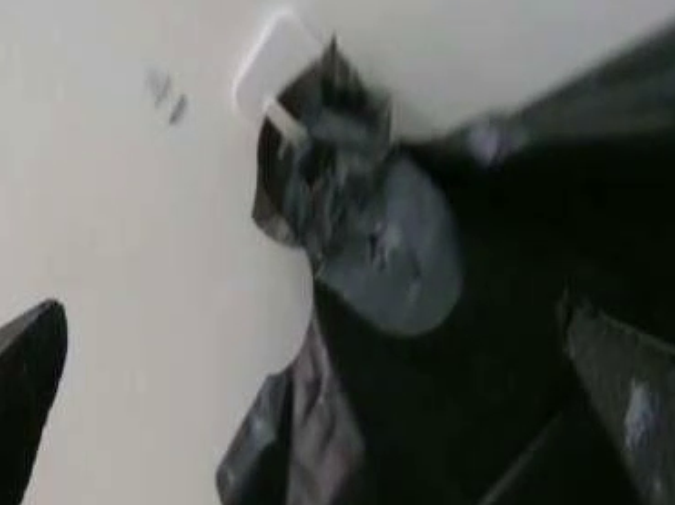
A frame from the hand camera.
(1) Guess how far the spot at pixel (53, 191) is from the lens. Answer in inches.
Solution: about 14.4 in
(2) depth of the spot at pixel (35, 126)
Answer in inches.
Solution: about 14.1 in
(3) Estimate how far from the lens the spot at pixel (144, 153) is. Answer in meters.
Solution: about 0.345 m
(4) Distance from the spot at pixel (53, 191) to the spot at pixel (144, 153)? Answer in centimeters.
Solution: about 7.3 cm
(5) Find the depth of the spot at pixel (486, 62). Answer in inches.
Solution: about 11.5 in
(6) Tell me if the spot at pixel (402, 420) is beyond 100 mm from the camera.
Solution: yes
